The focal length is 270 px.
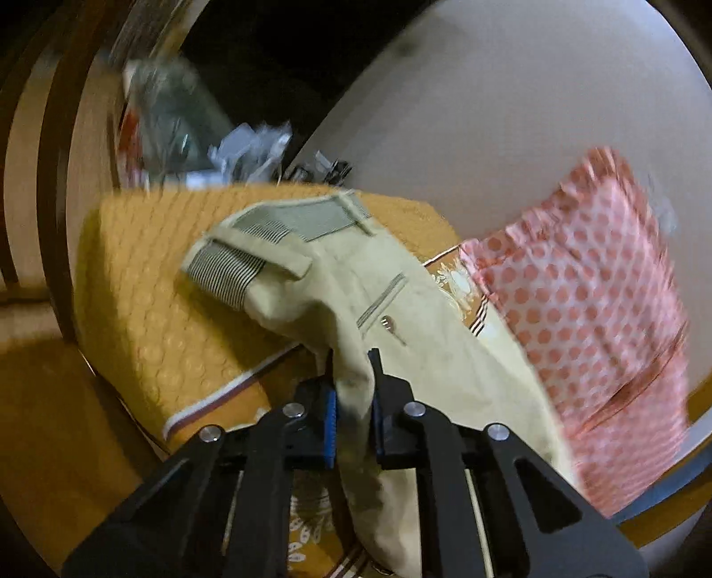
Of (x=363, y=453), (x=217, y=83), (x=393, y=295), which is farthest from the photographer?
(x=217, y=83)

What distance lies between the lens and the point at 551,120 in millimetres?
397

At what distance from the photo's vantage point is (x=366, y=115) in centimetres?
61.3

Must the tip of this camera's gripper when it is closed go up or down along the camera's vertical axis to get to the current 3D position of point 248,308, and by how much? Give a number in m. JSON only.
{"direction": "up", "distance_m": 0.028}

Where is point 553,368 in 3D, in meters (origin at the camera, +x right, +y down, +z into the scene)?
(0.368, 0.141, 0.395)

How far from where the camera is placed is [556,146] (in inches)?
16.20

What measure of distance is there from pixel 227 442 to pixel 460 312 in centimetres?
30.5

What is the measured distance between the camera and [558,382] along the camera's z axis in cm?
39.1

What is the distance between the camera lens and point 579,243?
37.0 centimetres

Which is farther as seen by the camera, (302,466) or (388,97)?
(388,97)

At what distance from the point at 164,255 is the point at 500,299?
0.49 m

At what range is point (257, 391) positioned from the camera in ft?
0.35

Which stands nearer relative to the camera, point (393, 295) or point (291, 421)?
point (291, 421)

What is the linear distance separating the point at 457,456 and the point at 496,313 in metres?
0.43

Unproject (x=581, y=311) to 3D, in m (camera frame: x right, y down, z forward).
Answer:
(0.409, 0.033, 0.369)

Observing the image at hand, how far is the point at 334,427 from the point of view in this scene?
0.07m

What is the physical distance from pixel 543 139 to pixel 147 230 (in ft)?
2.23

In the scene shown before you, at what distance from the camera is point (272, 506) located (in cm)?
4.2

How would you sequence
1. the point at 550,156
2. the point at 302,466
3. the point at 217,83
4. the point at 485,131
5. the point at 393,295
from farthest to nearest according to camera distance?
the point at 217,83
the point at 485,131
the point at 550,156
the point at 393,295
the point at 302,466

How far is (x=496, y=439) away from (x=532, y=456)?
1.2cm

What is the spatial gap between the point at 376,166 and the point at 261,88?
0.39 metres

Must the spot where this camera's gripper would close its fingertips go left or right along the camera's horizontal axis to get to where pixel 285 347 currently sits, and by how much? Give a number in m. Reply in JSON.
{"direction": "left", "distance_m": 0.034}

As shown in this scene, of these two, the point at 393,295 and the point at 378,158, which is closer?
the point at 393,295

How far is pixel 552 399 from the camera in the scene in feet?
1.30

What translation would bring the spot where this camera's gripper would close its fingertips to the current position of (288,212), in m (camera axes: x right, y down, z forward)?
(-0.043, -0.086, 0.037)

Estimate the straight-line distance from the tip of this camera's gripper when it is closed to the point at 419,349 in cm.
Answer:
6.3

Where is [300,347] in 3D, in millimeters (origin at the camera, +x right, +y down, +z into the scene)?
(-27, 28, 135)
